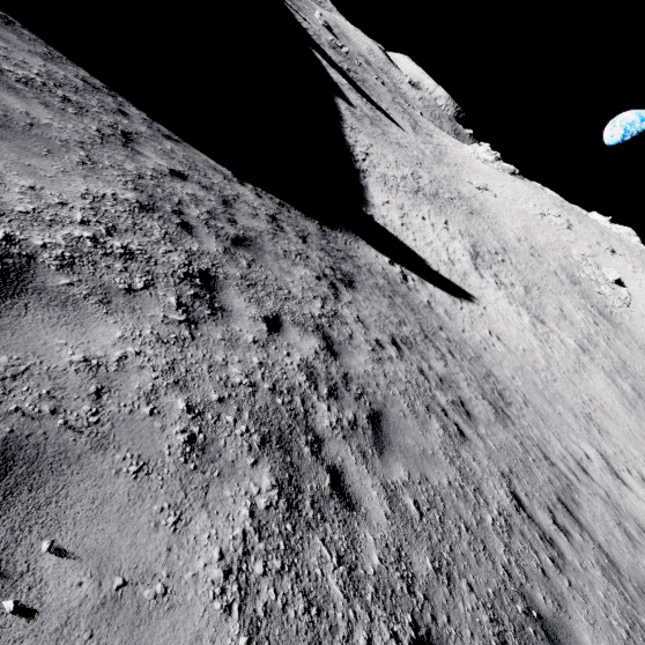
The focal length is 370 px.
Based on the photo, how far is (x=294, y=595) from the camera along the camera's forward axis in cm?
233

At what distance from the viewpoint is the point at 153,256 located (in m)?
4.16

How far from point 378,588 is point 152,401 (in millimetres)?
2150

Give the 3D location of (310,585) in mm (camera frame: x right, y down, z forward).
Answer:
(-78, 1683, 2462)

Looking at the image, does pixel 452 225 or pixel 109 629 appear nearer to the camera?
pixel 109 629

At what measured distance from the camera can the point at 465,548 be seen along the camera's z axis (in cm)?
402

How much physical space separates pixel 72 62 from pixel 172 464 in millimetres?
9160

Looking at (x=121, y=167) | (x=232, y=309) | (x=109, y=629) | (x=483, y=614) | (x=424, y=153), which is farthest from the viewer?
(x=424, y=153)

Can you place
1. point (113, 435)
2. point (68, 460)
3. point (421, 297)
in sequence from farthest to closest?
1. point (421, 297)
2. point (113, 435)
3. point (68, 460)

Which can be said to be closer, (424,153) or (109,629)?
(109,629)

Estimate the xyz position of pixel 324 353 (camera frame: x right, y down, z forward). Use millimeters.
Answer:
(26, 438, 5454)

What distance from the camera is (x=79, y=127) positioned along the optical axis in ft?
17.7

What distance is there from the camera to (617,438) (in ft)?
51.7

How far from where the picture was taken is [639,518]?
9.89 metres

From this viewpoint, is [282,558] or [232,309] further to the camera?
[232,309]

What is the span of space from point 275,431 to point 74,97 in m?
6.79

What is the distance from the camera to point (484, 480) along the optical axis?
5796 mm

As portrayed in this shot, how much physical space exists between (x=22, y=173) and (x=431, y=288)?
17.7 metres

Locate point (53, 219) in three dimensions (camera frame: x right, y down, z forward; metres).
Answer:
(-2.55, -0.99, 3.45)

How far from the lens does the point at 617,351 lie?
1166 inches

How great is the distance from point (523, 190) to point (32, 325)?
7543cm

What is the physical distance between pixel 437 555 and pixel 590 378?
75.3ft

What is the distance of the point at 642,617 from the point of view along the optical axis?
560cm
